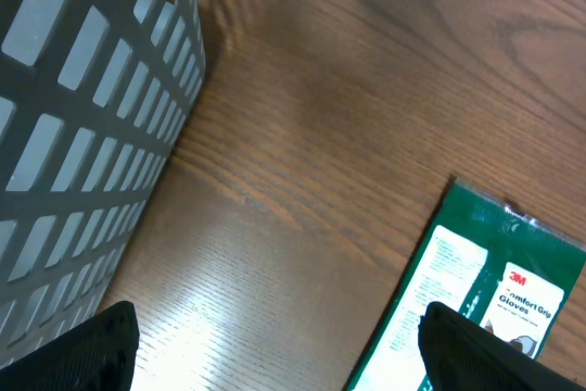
Query: Suppose you stand behind the camera facing the same way. Which shoulder, right or left, is the light green packet at <496, 266> closer to?
Result: right
Query: Holding the gripper still, which way must the light green packet at <496, 266> be shifted, left or right as the camera sees it, to end up at the gripper?
Result: left
